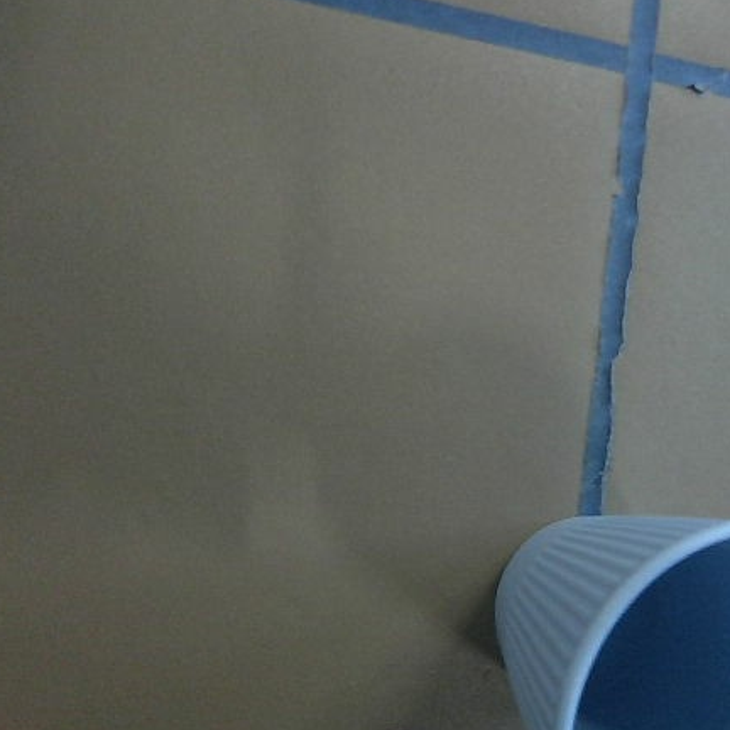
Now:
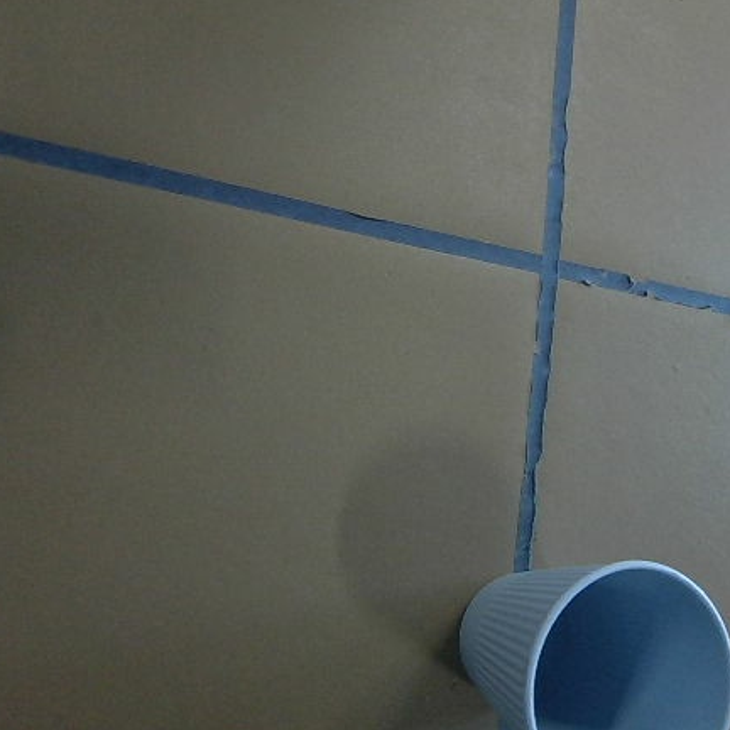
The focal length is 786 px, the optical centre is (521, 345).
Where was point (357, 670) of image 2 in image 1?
[344, 649]
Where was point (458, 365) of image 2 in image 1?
[497, 211]
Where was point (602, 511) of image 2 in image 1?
[713, 429]
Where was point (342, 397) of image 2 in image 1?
[319, 256]
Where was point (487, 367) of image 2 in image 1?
[541, 214]
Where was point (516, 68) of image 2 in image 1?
out of view
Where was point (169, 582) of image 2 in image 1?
[64, 519]
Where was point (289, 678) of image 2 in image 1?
[244, 659]
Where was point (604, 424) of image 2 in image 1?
[718, 303]
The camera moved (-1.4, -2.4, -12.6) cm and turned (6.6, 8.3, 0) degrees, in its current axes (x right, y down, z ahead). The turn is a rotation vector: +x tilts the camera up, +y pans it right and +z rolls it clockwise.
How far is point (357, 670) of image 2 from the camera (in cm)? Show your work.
Match in image 1: (344, 649)
Lens distortion: small
Without the rotation = (344, 649) rotated by (-6.6, -8.3, 0) degrees = (206, 776)
Disparity in x = 206 − 357 = -151 px
Pixels from centre = 206 − 521 = -315 px
Depth = (focal length × move right − pixels from centre × move ahead) ÷ disparity = (786 × (-1.4) − (-315) × (-12.6)) ÷ (-151) = (-1100.4 − 3969) ÷ (-151) = -5069.4 ÷ (-151) = 33.6 cm
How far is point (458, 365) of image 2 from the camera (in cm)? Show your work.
Match in image 1: (497, 211)
Lens distortion: small
Without the rotation = (497, 211) rotated by (-6.6, -8.3, 0) degrees = (383, 302)
Disparity in x = 383 − 458 = -75 px
Pixels from centre = 383 − 521 = -138 px
Depth = (focal length × move right − pixels from centre × move ahead) ÷ disparity = (786 × (-1.4) − (-138) × (-12.6)) ÷ (-75) = (-1100.4 − 1738.8) ÷ (-75) = -2839.2 ÷ (-75) = 37.9 cm
